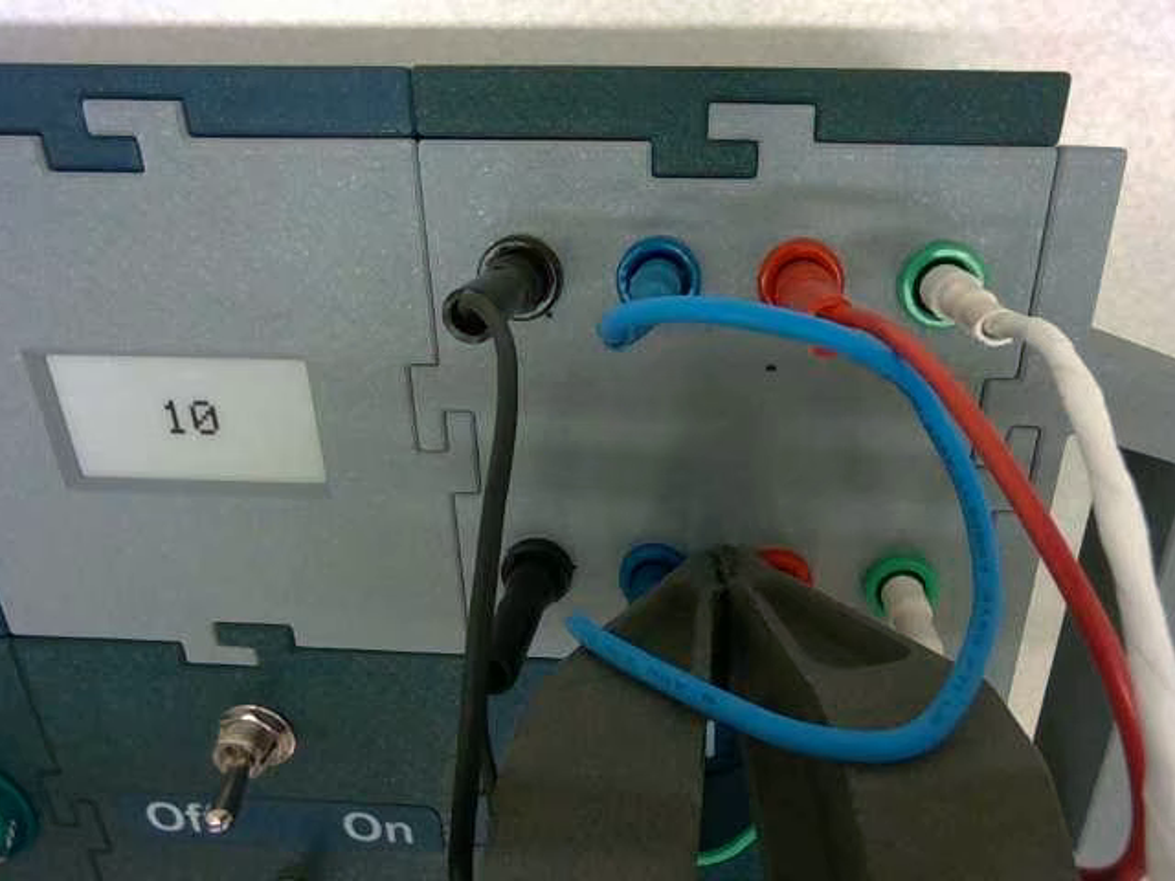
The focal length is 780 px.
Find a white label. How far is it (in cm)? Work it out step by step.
Location: (169, 417)
Edge pixels: (63, 415), (314, 422)
Apparent span = √((314 − 63)² + (422 − 415)²) = 251 px
Physical span ≈ 4.8 cm
Depth = focal length × physical span ÷ apparent span = 780 × 4.8 ÷ 251 = 14.9 cm
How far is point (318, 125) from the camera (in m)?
0.119
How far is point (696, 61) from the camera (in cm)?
12.5
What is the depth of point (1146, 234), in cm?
14.1
